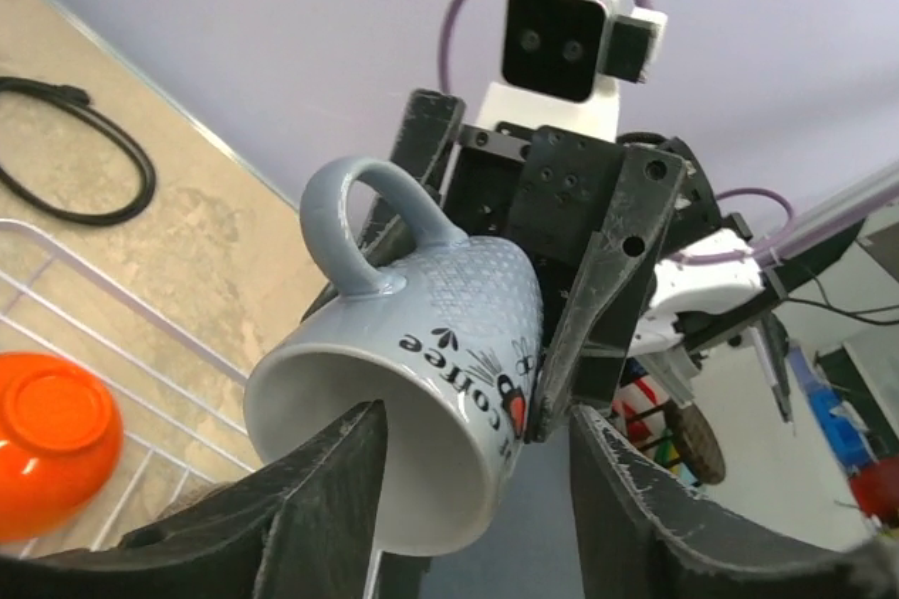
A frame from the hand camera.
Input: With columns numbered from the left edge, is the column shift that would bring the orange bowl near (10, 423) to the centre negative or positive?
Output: positive
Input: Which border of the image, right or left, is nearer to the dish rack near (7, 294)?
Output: left
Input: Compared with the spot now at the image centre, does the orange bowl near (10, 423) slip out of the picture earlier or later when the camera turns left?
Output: later
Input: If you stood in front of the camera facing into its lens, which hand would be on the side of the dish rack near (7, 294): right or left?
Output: right
